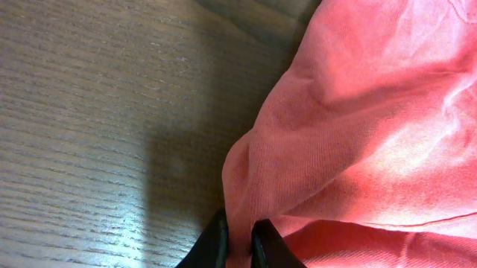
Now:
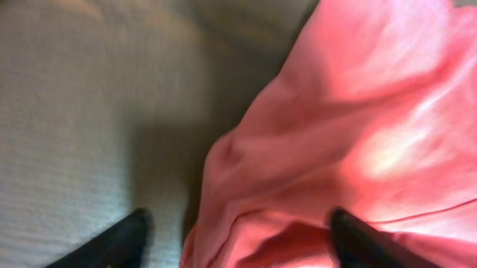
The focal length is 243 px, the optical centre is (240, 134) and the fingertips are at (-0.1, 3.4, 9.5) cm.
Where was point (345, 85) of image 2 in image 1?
[361, 76]
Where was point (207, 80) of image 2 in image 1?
[213, 68]
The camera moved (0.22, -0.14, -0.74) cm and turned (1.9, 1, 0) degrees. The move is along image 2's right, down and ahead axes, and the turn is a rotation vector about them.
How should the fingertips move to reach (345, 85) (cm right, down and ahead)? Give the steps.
In image 1: (361, 76)
Lens distortion: small
With the camera's turn undone = (361, 76) rotated by (-1.9, -1, 0) degrees = (355, 85)
Parallax in x = 355 - 345 = 10 px
Pixels from centre = 355 - 240 = 115 px
Depth = (focal length * move right - pixels from centre * move ahead) / parallax = (243 * 0.22 - 115 * (-0.74)) / 10 = (53.46 - (-85.1)) / 10 = 138.56 / 10 = 13.9 cm
Right of the camera = (x - centre x) * depth / focal length = (345 - 240) * 13.9 / 243 = 6.0 cm
Down from the camera = (y - centre y) * depth / focal length = (85 - 134) * 13.9 / 243 = -2.8 cm
From the fingertips = (right, down, depth) - fingertips = (6.0, -2.8, 13.9) - (-0.1, 3.4, 9.5) = (6.1, -6.2, 4.4) cm
Between the fingers? no
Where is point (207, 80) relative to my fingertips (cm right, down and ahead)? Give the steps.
In image 1: (213, 68)
Lens distortion: small
With the camera's turn undone = (213, 68) rotated by (-1.9, -1, 0) degrees = (209, 76)
Parallax in y = 76 - 80 = -4 px, too small to triangulate
Depth by eye ~ 13.7 cm
Right of the camera = (x - centre x) * depth / focal length = (207 - 240) * 13.7 / 243 = -1.9 cm
Down from the camera = (y - centre y) * depth / focal length = (80 - 134) * 13.7 / 243 = -3.0 cm
From the fingertips = (right, down, depth) - fingertips = (-1.9, -3.0, 13.7) - (-0.1, 3.4, 9.5) = (-1.8, -6.4, 4.2) cm
Between the fingers? no
